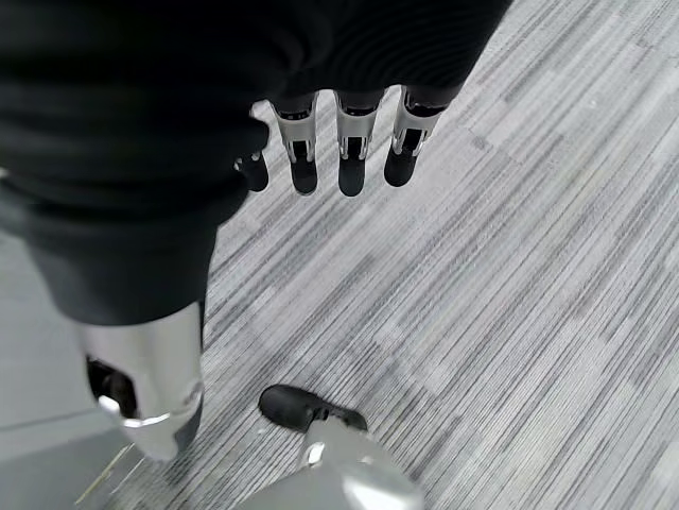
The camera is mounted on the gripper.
**Guess how far the point at [569, 407] is from the lens.
(A) 56.1cm (B) 39.6cm**
(A) 56.1cm

**Depth of the point at [632, 242] from the viewer?
(A) 122.5cm (B) 30.6cm (C) 61.2cm (D) 245.0cm**
(C) 61.2cm

**What's the camera depth reading for the point at [567, 459]?
(A) 6.0cm (B) 54.5cm (C) 12.5cm (D) 26.1cm**
(B) 54.5cm

**What depth does the camera see the point at [425, 319] at?
(A) 28.8cm (B) 59.9cm**
(B) 59.9cm

**depth of the point at [354, 344]
(A) 59.3cm (B) 120.1cm**
(A) 59.3cm

**How far do you reckon the point at [632, 242] is from the point at [354, 344]?
(A) 113.3cm (B) 25.7cm (C) 12.2cm (D) 53.9cm**
(D) 53.9cm

**what's the real distance the point at [227, 213] to the point at [569, 407]
(A) 69.6cm (B) 33.3cm (C) 145.1cm (D) 16.0cm**
(A) 69.6cm

